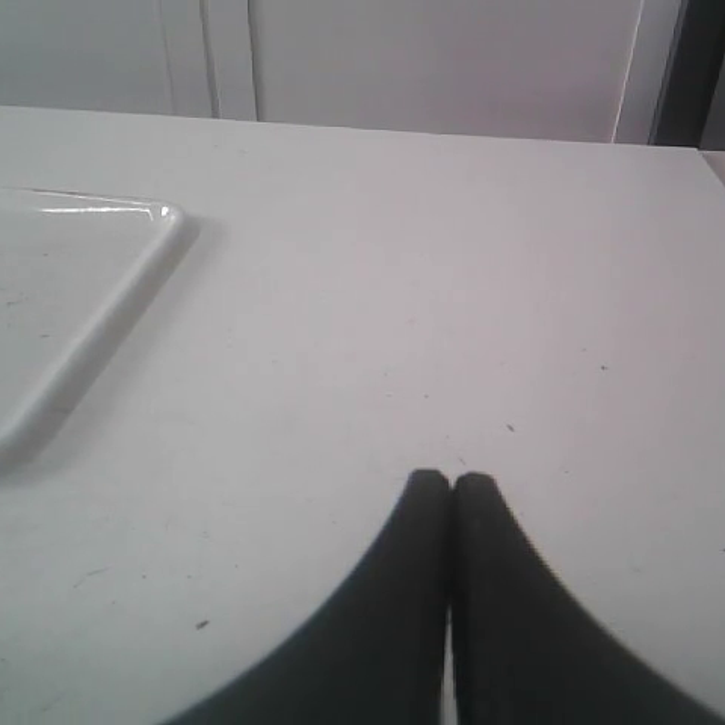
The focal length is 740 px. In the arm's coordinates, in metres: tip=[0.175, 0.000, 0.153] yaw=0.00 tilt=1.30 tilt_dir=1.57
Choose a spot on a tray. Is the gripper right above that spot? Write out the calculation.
Tray: pixel (114, 302)
Spot straight below the gripper: below the picture
Offset right in the picture: about -0.190 m
Offset up in the picture: about 0.288 m
Picture right, in the arm's axes = (cos(yaw), sin(yaw)) = (cos(0.00), sin(0.00)) = (1.000, 0.000)
Picture up, in the arm's axes = (-sin(yaw), cos(yaw)) = (0.000, 1.000)
Move = offset right * picture right + offset up * picture up = -0.190 * (1.000, 0.000) + 0.288 * (0.000, 1.000) = (-0.190, 0.288) m
Target = tip + move = (0.175, 0.000) + (-0.190, 0.288) = (-0.015, 0.288) m
Length of the move = sqrt((-0.190)^2 + 0.288^2) = 0.345 m
Lined up (within 0.02 m)? 0.345 >= 0.02, so no
